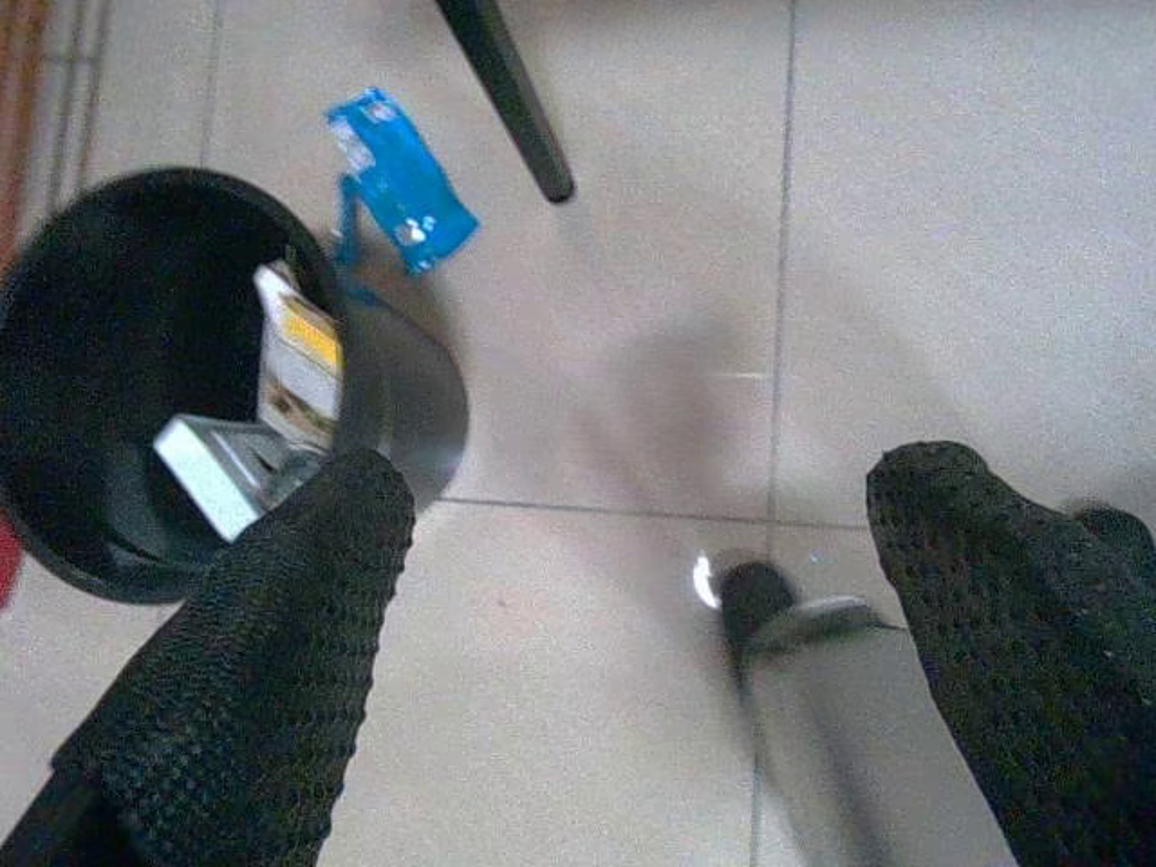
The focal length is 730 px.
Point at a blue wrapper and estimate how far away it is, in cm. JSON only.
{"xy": [394, 176], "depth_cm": 58.8}
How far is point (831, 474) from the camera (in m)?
0.554
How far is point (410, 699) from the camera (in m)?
0.610
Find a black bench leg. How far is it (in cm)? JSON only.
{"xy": [528, 125], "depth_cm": 47.3}
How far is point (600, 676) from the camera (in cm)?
57.9
